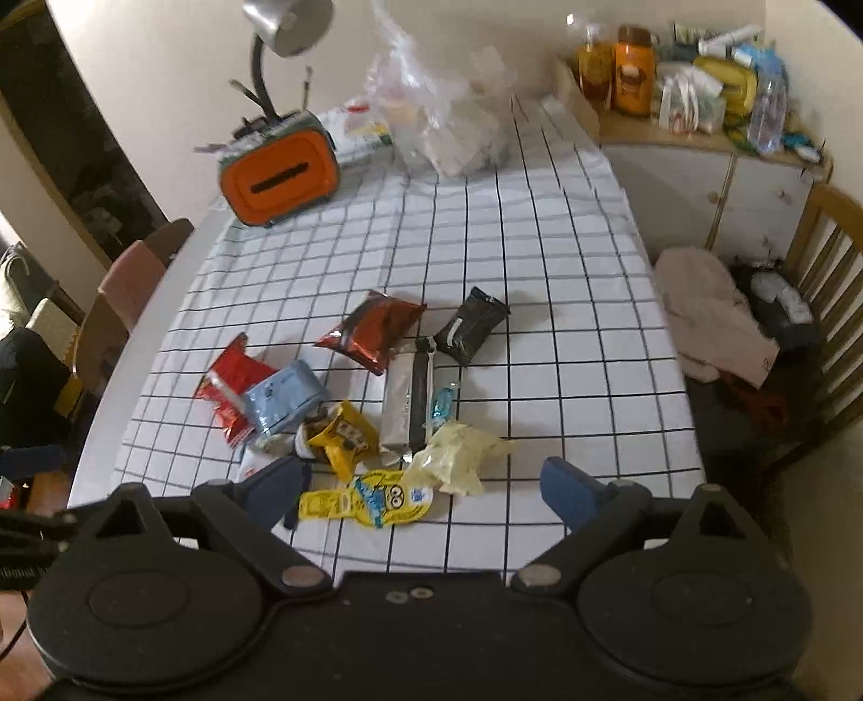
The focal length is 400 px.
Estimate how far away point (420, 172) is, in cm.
61.0
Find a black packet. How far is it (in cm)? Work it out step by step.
Position in the image: (480, 313)
Endpoints: (448, 354), (493, 297)
Span in pixels = sqrt((493 - 448)^2 + (354 - 297)^2) = 73 px
Physical span ≈ 7.1 cm
Distance from the camera = focal length * physical span / span in pixels = 400 * 7.1 / 73 = 38.9 cm
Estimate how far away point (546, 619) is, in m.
0.047
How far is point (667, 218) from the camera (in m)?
0.660
